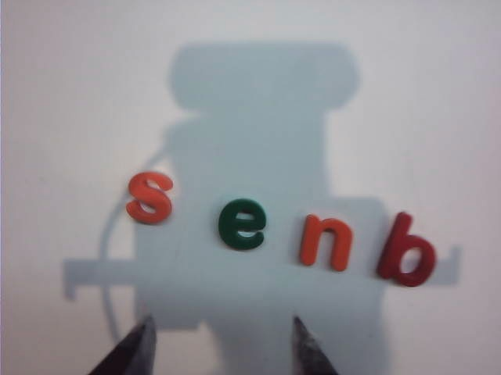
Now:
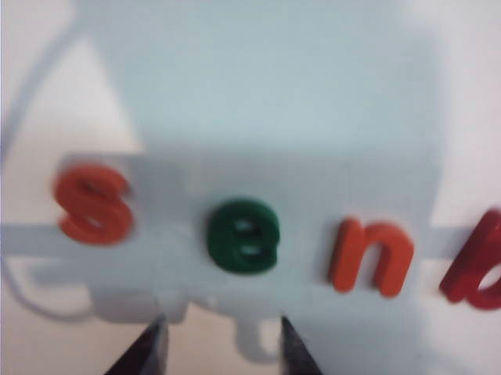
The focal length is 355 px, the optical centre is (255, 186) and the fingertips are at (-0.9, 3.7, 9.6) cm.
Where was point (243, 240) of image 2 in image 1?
[242, 224]
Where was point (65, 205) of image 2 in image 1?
[134, 193]
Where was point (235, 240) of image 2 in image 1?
[236, 223]
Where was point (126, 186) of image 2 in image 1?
[171, 185]
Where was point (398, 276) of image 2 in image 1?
[344, 252]
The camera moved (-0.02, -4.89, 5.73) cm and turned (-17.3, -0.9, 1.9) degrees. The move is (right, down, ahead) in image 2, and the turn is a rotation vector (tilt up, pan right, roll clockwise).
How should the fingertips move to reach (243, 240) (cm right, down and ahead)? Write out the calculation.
In image 1: (242, 224)
Lens distortion: small
Corrected for the turn = (242, 224) rotated by (17.3, 0.9, -1.9) degrees = (247, 116)
Parallax in y = 116 - 240 = -124 px
Pixels from centre = 116 - 186 = -70 px
Depth = (focal length * move down - pixels from centre * move ahead) / parallax = (355 * (-4.89) - (-70) * 5.73) / (-124) = (-1735.95 - (-401.1)) / (-124) = -1334.85 / (-124) = 10.8 cm
Right of the camera = (x - centre x) * depth / focal length = (243 - 255) * 10.8 / 355 = -0.4 cm
Down from the camera = (y - centre y) * depth / focal length = (240 - 186) * 10.8 / 355 = 1.6 cm
From the fingertips = (right, down, depth) - fingertips = (-0.4, 1.6, 10.8) - (-0.9, 3.7, 9.6) = (0.5, -2.1, 1.2) cm
Is that point where the fingertips would close? no
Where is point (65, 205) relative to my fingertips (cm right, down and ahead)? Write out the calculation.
In image 1: (134, 193)
Lens distortion: small
Corrected for the turn = (134, 193) rotated by (17.3, 0.9, -1.9) degrees = (134, 88)
Parallax in y = 88 - 205 = -117 px
Pixels from centre = 88 - 186 = -98 px
Depth = (focal length * move down - pixels from centre * move ahead) / parallax = (355 * (-4.89) - (-98) * 5.73) / (-117) = (-1735.95 - (-561.54)) / (-117) = -1174.41 / (-117) = 10.0 cm
Right of the camera = (x - centre x) * depth / focal length = (65 - 255) * 10.0 / 355 = -5.4 cm
Down from the camera = (y - centre y) * depth / focal length = (205 - 186) * 10.0 / 355 = 0.5 cm
From the fingertips = (right, down, depth) - fingertips = (-5.4, 0.5, 10.0) - (-0.9, 3.7, 9.6) = (-4.5, -3.2, 0.4) cm
Is that point where the fingertips would close? no
